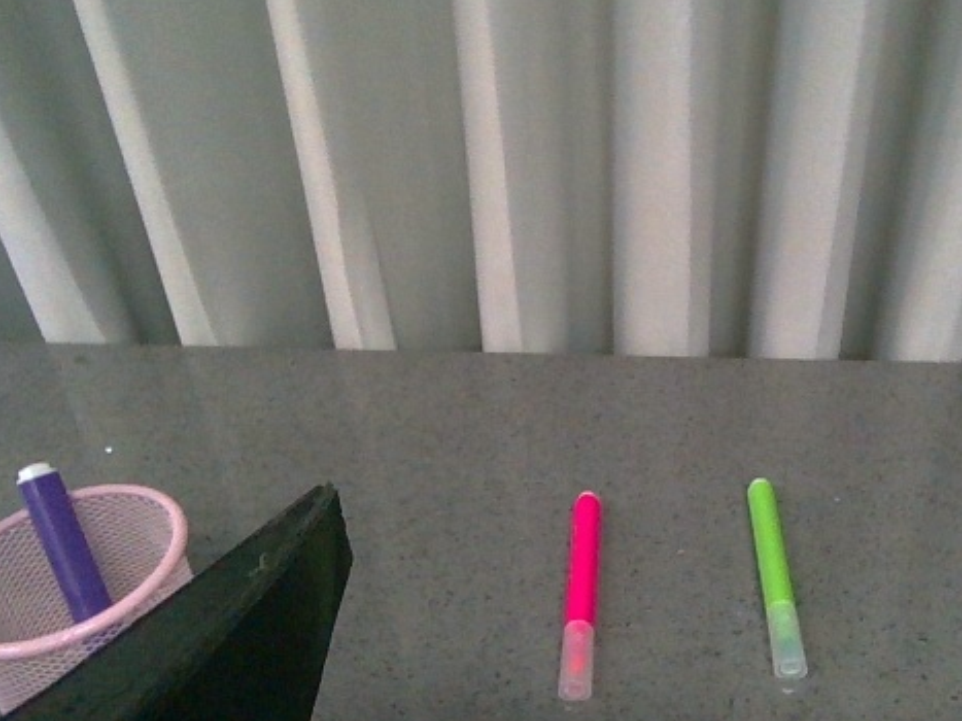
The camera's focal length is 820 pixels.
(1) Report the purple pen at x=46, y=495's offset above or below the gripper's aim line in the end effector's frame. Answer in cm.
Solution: 15.8 down
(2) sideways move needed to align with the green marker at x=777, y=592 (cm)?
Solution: 8.1 to the right
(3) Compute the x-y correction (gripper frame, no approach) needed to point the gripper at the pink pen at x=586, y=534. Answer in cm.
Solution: 1.8 to the left / 25.4 down
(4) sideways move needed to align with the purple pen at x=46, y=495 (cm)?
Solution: 23.9 to the left
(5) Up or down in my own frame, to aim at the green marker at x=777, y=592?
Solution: down
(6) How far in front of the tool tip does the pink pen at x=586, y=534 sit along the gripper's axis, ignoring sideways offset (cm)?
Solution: 25.9
